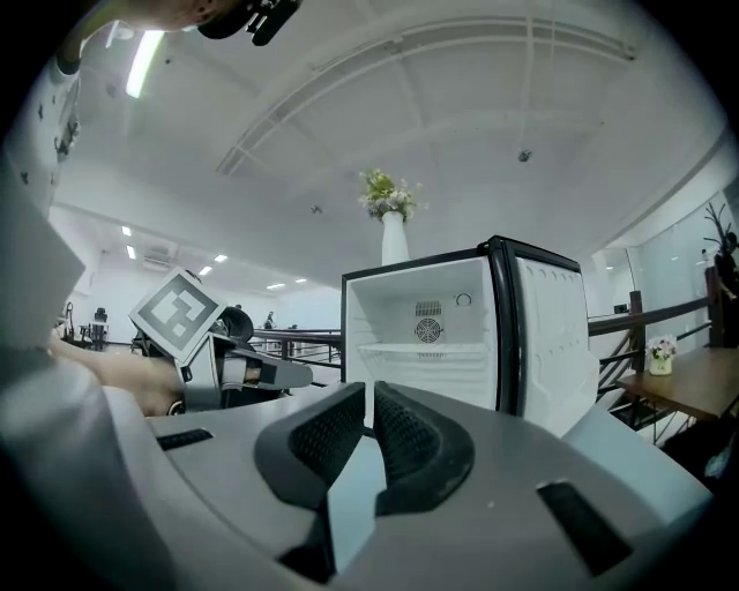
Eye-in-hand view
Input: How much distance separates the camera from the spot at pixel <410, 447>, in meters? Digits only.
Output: 0.07
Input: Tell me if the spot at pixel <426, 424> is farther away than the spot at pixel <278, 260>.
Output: nope
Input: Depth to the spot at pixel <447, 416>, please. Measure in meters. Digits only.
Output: 0.06
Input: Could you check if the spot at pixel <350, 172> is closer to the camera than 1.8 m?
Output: nope
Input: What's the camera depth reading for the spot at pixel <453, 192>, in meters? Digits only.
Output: 2.73
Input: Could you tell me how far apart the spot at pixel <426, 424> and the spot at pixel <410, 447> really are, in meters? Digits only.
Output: 0.02
